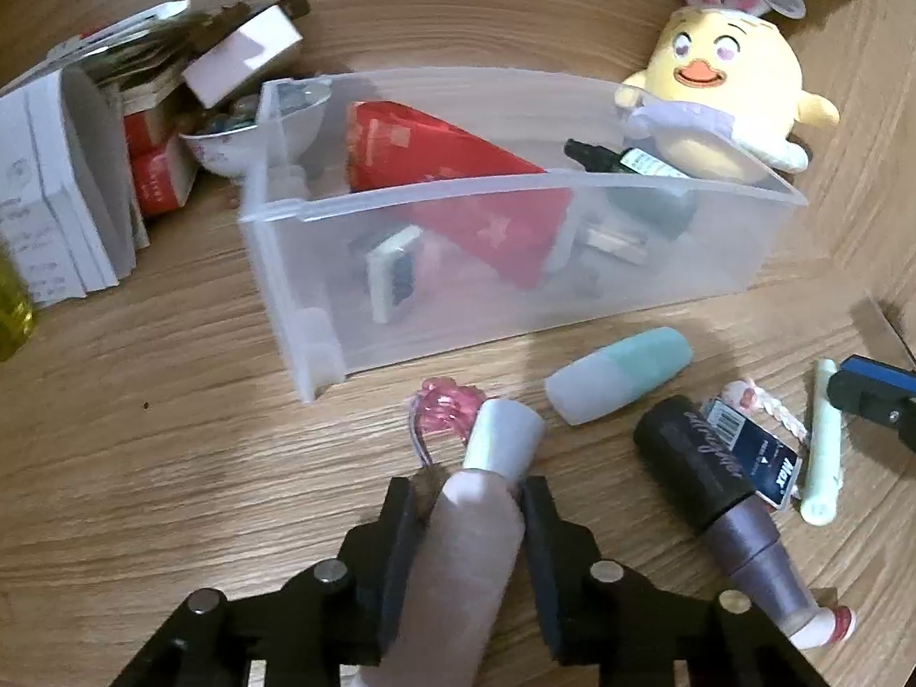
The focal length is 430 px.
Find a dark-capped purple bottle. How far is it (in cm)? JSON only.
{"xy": [714, 489], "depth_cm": 11.1}
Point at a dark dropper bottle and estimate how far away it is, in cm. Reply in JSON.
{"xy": [624, 158], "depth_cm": 22.2}
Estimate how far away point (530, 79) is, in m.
0.223
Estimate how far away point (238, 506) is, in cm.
12.3
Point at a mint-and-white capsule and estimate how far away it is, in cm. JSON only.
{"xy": [617, 374], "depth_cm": 15.5}
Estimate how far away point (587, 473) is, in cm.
14.3
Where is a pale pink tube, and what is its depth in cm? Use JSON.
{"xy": [463, 588], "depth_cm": 9.6}
